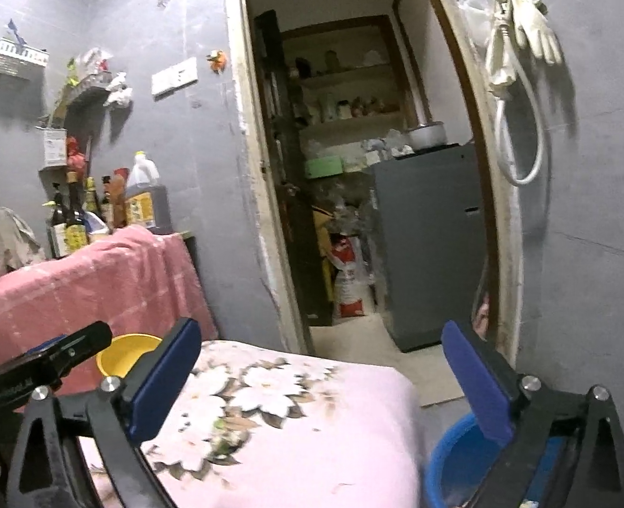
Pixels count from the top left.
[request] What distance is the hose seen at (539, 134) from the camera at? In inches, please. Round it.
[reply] about 22 in
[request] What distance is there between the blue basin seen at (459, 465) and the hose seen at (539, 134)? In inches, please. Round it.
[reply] about 31 in
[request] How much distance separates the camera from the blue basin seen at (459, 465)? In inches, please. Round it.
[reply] about 13 in
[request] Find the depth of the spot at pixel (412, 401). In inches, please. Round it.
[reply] about 15 in
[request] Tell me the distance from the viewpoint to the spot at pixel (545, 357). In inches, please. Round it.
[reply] about 27 in
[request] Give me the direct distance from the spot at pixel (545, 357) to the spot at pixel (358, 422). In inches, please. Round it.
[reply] about 32 in
